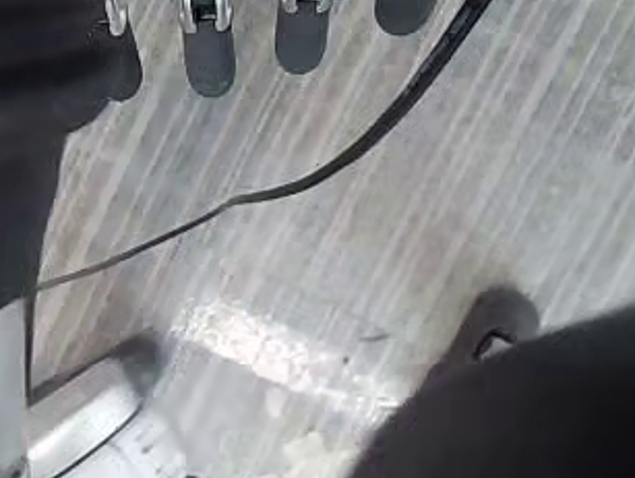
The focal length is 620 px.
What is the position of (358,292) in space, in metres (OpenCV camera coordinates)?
(0.043, 0.060, 0.716)

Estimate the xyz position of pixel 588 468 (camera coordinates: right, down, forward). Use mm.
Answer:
(24, 21, 62)

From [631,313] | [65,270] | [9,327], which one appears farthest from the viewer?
[65,270]

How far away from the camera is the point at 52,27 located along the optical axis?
0.05 meters

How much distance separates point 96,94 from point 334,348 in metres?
0.67

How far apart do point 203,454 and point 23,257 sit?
658mm

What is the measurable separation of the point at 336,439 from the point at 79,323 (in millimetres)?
315

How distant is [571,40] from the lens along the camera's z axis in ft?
2.49

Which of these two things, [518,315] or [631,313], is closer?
[631,313]

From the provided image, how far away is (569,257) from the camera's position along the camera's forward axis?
29.88 inches

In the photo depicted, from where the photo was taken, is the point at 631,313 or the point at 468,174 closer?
the point at 631,313

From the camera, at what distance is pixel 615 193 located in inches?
30.23

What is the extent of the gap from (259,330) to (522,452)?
0.63 meters

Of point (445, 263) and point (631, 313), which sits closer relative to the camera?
point (631, 313)

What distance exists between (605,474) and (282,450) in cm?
67.0

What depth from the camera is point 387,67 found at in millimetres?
726

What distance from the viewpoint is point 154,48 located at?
672mm

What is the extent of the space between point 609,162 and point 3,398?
2.553 feet

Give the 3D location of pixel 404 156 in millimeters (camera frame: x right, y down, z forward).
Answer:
(89, -87, 726)

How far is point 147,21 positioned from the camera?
667 millimetres

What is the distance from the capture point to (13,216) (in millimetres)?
57

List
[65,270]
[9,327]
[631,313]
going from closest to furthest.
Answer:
1. [9,327]
2. [631,313]
3. [65,270]

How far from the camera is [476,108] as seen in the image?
0.74m
